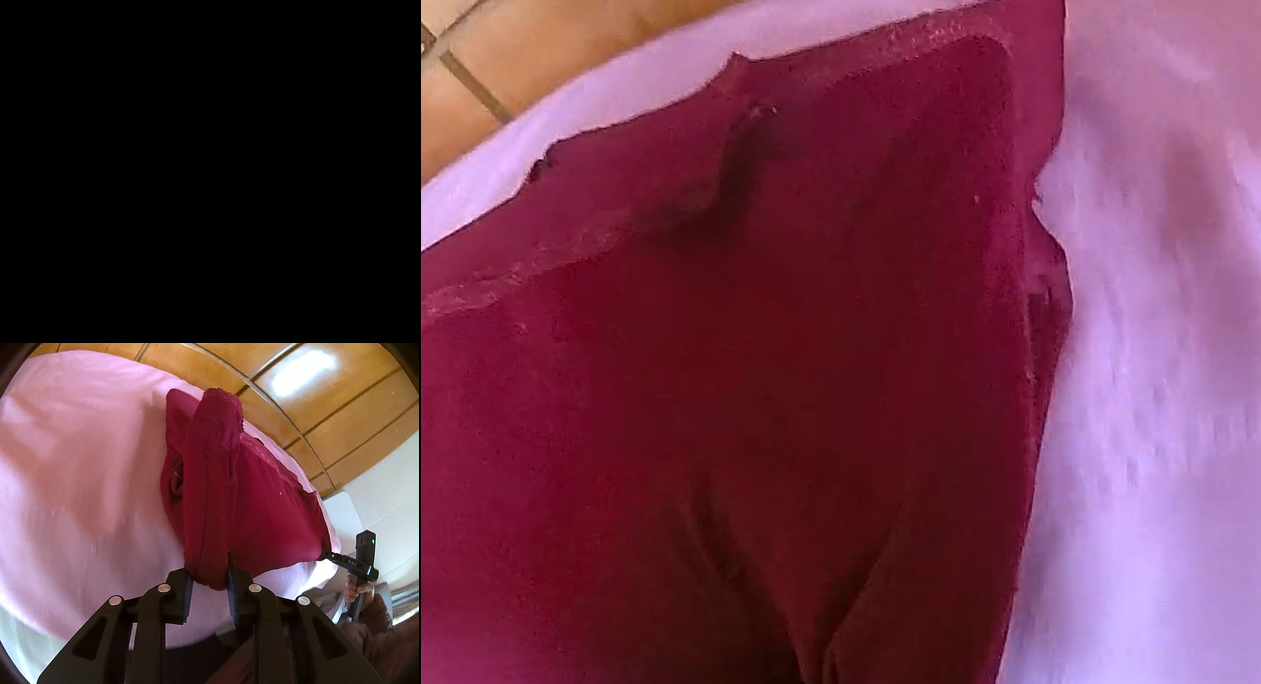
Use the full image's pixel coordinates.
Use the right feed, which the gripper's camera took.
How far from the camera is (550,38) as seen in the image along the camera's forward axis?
1.991ft

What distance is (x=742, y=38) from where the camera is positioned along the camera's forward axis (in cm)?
41.8

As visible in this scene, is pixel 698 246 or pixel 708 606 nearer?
pixel 708 606

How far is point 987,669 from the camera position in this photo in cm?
9.7

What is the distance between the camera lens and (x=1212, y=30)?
0.235 meters

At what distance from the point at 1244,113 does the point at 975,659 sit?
20.8 centimetres

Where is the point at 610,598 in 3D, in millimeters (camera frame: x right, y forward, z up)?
(-61, 158, -64)

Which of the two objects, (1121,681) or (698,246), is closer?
(1121,681)

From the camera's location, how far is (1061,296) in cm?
17.9

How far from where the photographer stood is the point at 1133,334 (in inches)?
6.54

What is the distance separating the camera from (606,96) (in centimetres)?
47.3

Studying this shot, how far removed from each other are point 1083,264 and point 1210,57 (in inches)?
5.04

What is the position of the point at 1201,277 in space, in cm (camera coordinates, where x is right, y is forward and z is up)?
(9.8, 16.6, 2.2)

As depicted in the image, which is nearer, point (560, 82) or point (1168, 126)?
point (1168, 126)

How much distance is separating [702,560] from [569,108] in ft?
1.560

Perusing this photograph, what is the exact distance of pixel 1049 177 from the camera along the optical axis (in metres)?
0.218

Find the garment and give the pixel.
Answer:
(675, 431)

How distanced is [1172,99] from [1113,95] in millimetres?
23
